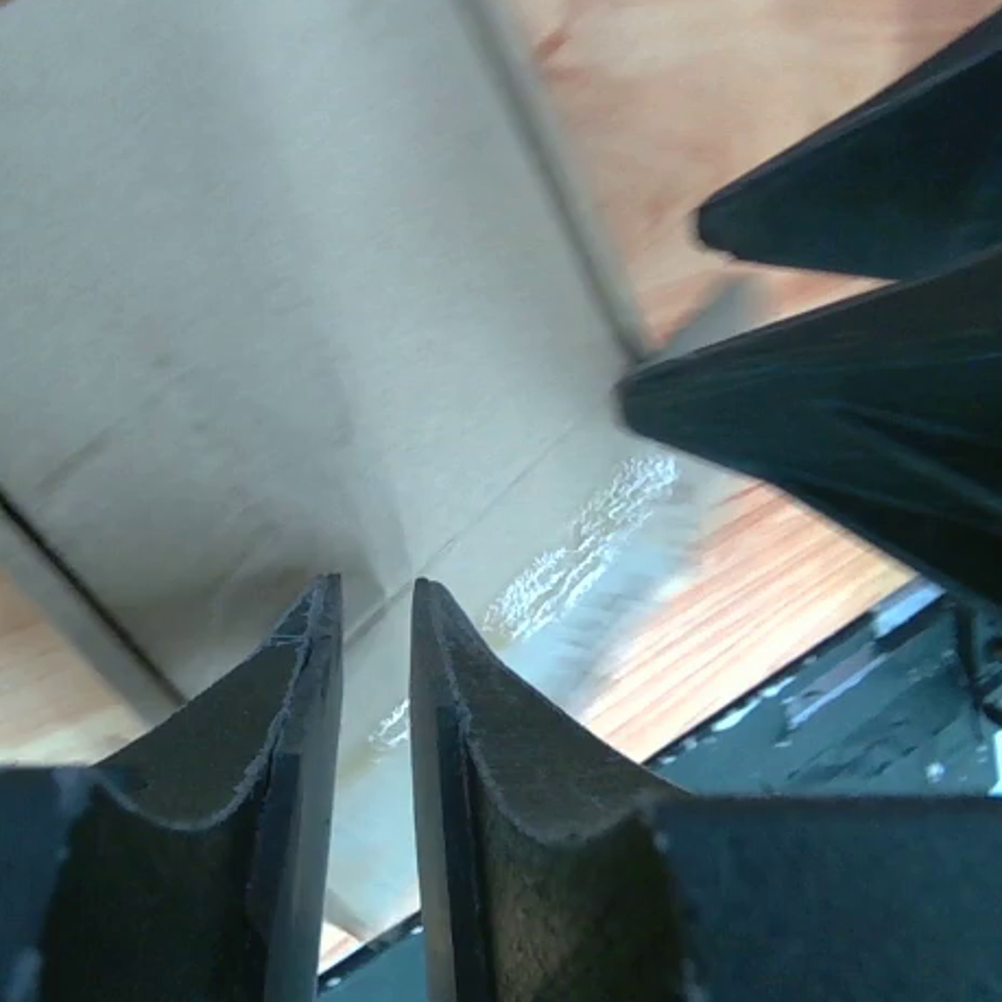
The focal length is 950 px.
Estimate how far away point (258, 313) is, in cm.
13.7
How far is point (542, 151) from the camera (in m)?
0.158
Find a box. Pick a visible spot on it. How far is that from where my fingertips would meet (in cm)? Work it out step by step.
Where the fingertips would meet: pixel (372, 598), depth ≈ 14.9 cm
Box: pixel (175, 249), depth ≈ 12.9 cm
Forward = object depth - fingertip depth = 12.9 - 14.9 = -2.0 cm
Right of the fingertips ≈ -2.7 cm
Down from the fingertips ≈ -5.0 cm
Distance = √(forward² + right² + down²) = √((-2.0)² + (-2.7)² + (-5.0)²) = 6.0 cm
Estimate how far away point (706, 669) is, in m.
0.299
